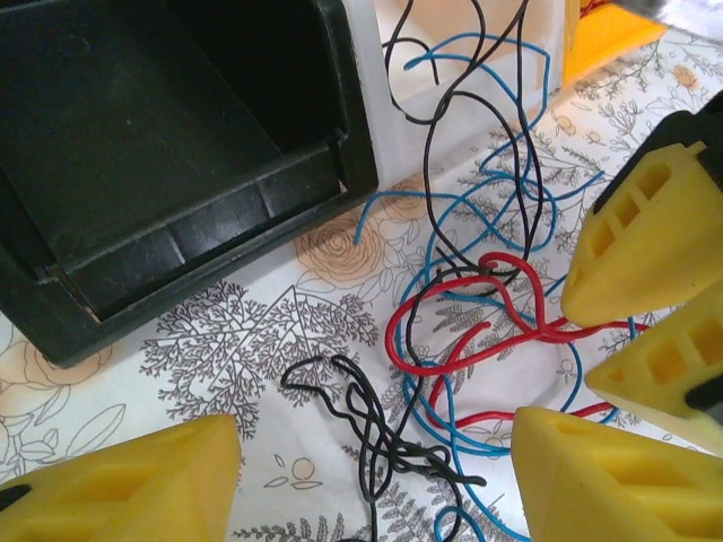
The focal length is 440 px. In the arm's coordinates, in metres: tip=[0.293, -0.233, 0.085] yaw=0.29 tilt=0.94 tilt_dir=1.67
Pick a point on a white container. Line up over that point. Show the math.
White container: at (435, 22)
Where the gripper would land: (325, 455)
Offset right in the picture ≈ 0.053 m
Offset up in the picture ≈ 0.224 m
Picture right, in the arm's axes = (cos(yaw), sin(yaw)) = (cos(0.29), sin(0.29)) = (0.958, 0.286)
Picture up, in the arm's axes = (-sin(yaw), cos(yaw)) = (-0.286, 0.958)
Move = offset right × picture right + offset up × picture up = 0.053 × (0.958, 0.286) + 0.224 × (-0.286, 0.958) = (-0.013, 0.230) m
Target = tip + move = (0.293, -0.233) + (-0.013, 0.230) = (0.280, -0.003) m
Distance to move = √((-0.013)² + 0.230²) = 0.230 m
Lined up to begin with (within 0.02 m)? 0.230 ≥ 0.02, so no
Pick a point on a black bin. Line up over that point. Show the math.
Black bin: at (182, 134)
Where the gripper would land: (325, 455)
Offset right in the picture ≈ -0.066 m
Offset up in the picture ≈ 0.127 m
Picture right, in the arm's axes = (cos(yaw), sin(yaw)) = (cos(0.29), sin(0.29)) = (0.958, 0.286)
Picture up, in the arm's axes = (-sin(yaw), cos(yaw)) = (-0.286, 0.958)
Move = offset right × picture right + offset up × picture up = -0.066 × (0.958, 0.286) + 0.127 × (-0.286, 0.958) = (-0.100, 0.103) m
Target = tip + move = (0.293, -0.233) + (-0.100, 0.103) = (0.193, -0.130) m
Distance to move = √((-0.100)² + 0.103²) = 0.144 m
Lined up to begin with (within 0.02 m)? 0.144 ≥ 0.02, so no
